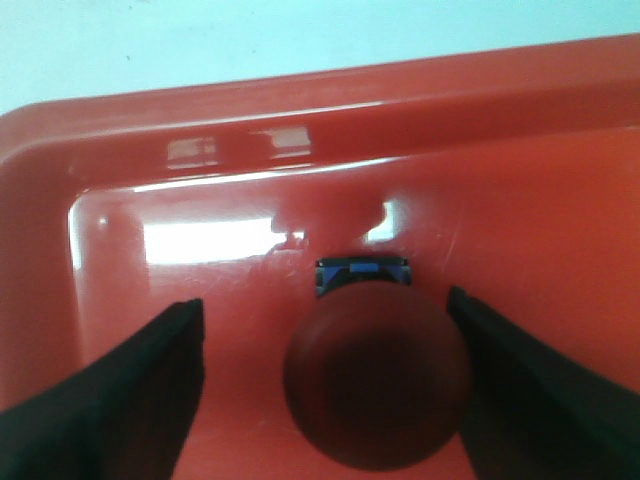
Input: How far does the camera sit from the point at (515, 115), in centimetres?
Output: about 15.9 centimetres
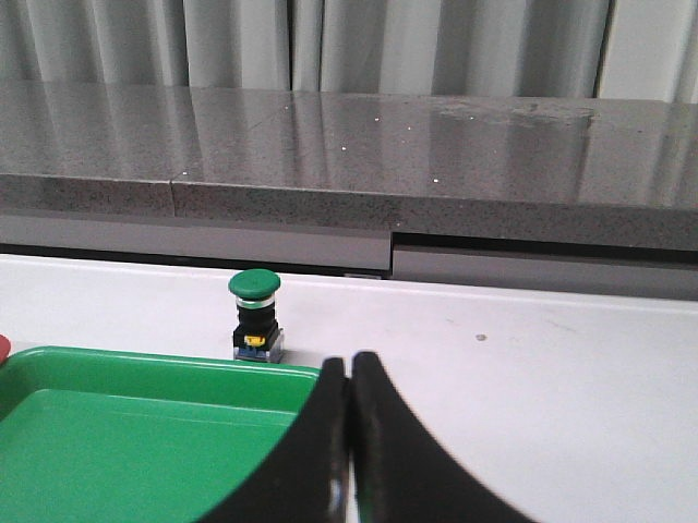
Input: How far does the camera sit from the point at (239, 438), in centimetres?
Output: about 35.6 centimetres
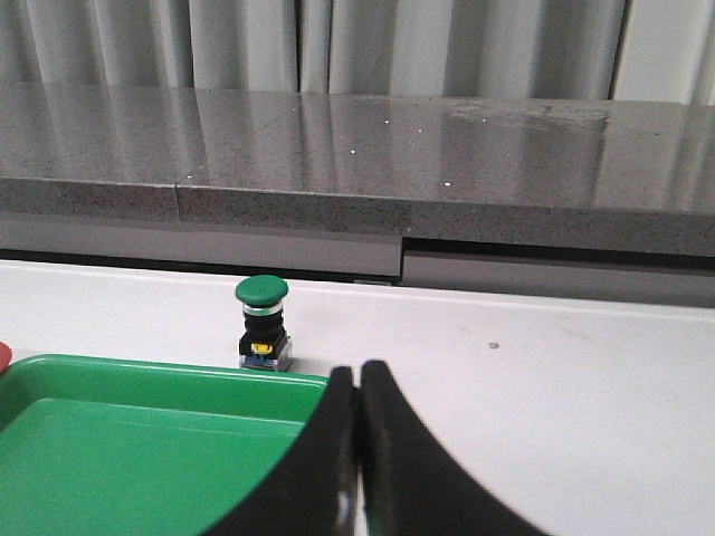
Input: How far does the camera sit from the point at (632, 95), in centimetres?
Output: about 97.3 centimetres
